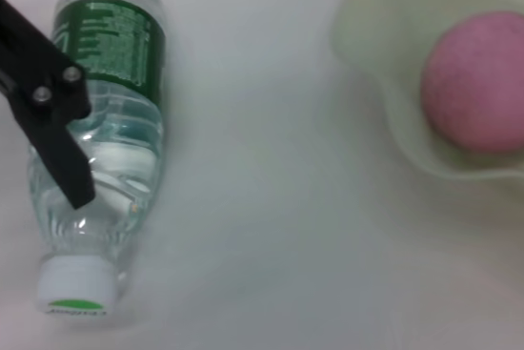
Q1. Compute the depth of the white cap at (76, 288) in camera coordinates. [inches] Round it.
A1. 9 inches

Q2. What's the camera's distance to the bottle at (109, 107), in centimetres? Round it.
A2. 25 centimetres

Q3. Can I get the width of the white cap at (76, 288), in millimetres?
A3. 31 millimetres

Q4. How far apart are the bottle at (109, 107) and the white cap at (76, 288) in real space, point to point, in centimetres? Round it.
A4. 8 centimetres

